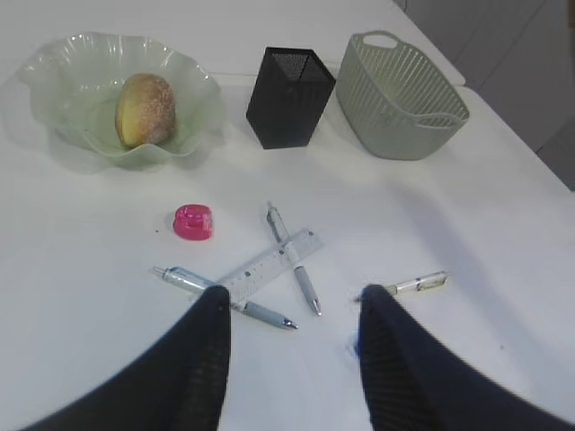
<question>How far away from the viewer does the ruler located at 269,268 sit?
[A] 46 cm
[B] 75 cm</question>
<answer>A</answer>
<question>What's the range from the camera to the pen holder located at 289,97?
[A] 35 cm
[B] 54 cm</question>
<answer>B</answer>
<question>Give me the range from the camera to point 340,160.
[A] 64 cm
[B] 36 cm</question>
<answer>A</answer>
